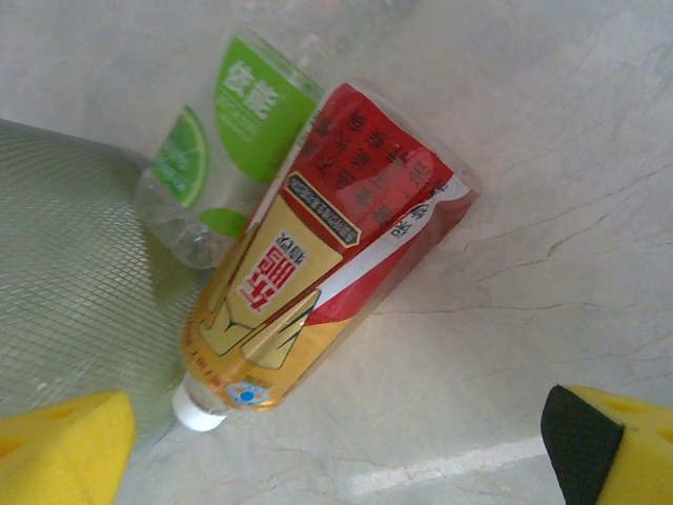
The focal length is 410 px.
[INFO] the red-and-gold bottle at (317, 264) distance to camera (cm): 15.0
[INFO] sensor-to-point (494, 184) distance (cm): 18.4
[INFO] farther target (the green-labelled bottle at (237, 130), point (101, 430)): green-labelled bottle at (237, 130)
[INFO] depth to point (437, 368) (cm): 20.2
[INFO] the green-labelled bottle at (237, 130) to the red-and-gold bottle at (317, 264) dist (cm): 6.7
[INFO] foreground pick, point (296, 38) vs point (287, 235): point (287, 235)
